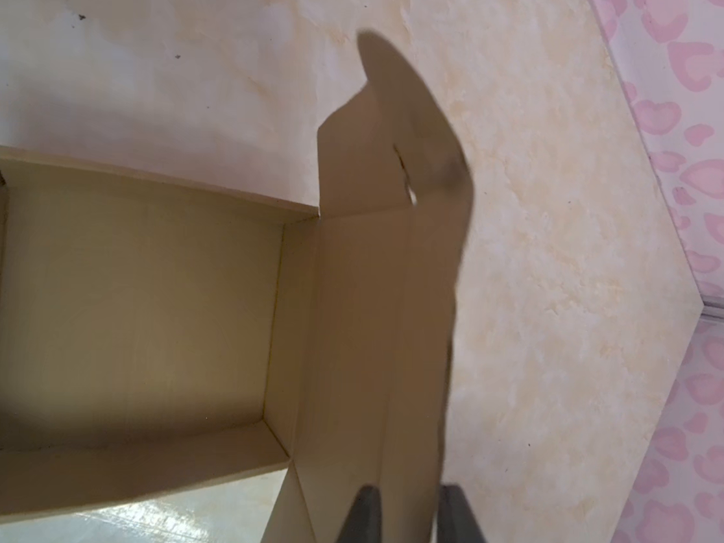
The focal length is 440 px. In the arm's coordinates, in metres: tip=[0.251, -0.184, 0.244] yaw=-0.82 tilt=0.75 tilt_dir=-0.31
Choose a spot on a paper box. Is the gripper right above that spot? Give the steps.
Paper box: at (123, 344)
Where the gripper would land: (410, 507)
Error right in the picture ≈ -0.029 m
Error up in the picture ≈ -0.014 m (measured in the arm's xy plane; from this camera angle, the point appears above the landing spot)
Picture right, in the arm's axes = (cos(yaw), sin(yaw)) = (cos(-0.82), sin(-0.82)) = (0.682, -0.731)
Picture up, in the arm's axes = (-sin(yaw), cos(yaw)) = (0.731, 0.682)
Move = error right * picture right + error up * picture up = -0.029 * (0.682, -0.731) + (-0.014) * (0.731, 0.682) = (-0.030, 0.012) m
Target = tip + move = (0.251, -0.184) + (-0.030, 0.012) = (0.221, -0.172) m
Length of the move = sqrt((-0.030)^2 + 0.012^2) = 0.032 m
Lined up (within 0.02 m)? 0.032 >= 0.02, so no
